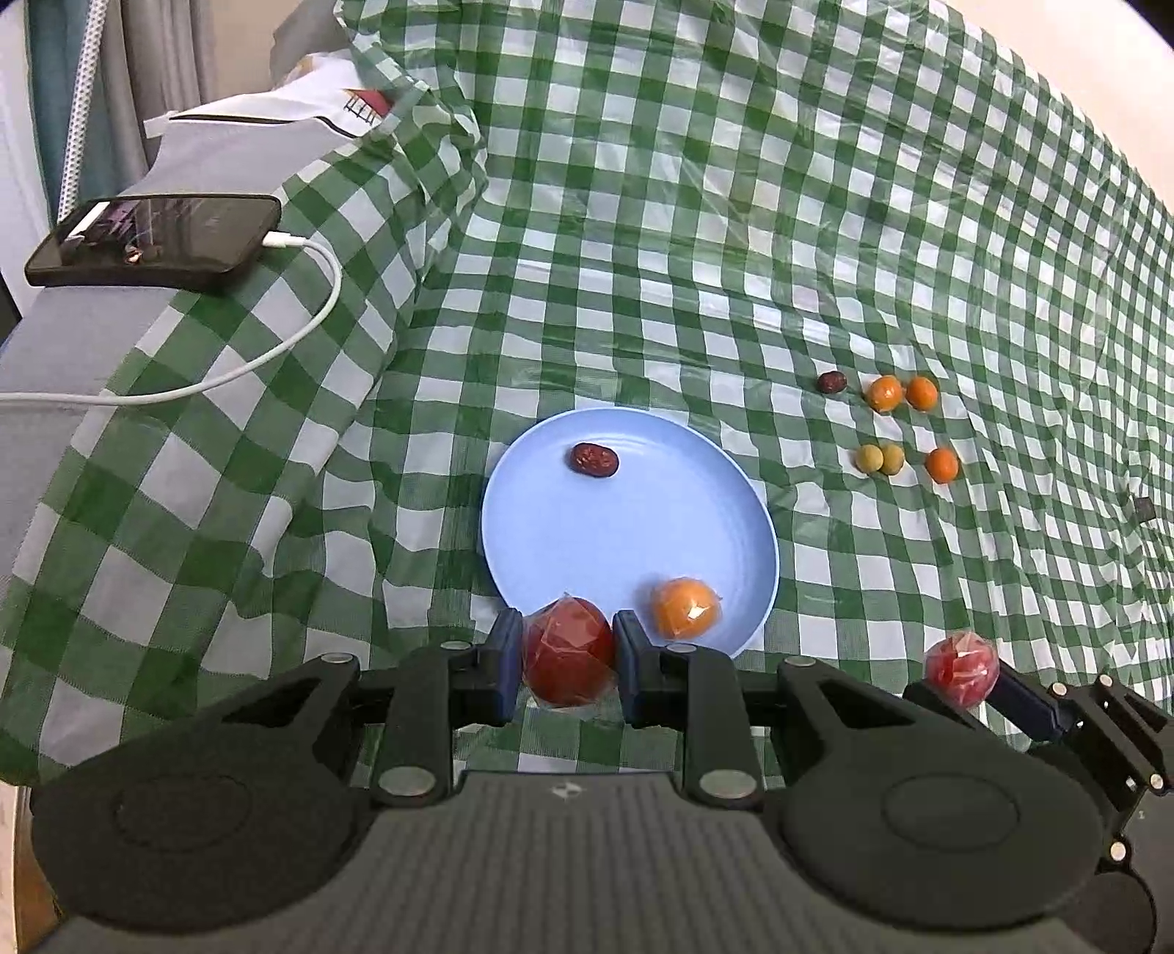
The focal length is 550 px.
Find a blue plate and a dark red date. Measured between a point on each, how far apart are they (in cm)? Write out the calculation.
Blue plate: pixel (624, 536), depth ≈ 35.6 cm
Dark red date: pixel (595, 459), depth ≈ 36.8 cm
Difference in the image plane ≈ 5.4 cm
Depth difference = 36.8 - 35.6 = 1.2 cm
Total distance = sqrt(difference in the image plane^2 + depth difference^2) = sqrt(5.4^2 + 1.2^2) = 5.5 cm
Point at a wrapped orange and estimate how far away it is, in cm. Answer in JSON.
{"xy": [687, 617], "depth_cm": 30.4}
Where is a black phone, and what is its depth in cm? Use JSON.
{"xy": [155, 239], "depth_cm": 20.4}
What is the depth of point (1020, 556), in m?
0.425
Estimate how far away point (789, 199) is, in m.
0.524
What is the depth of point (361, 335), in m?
0.318
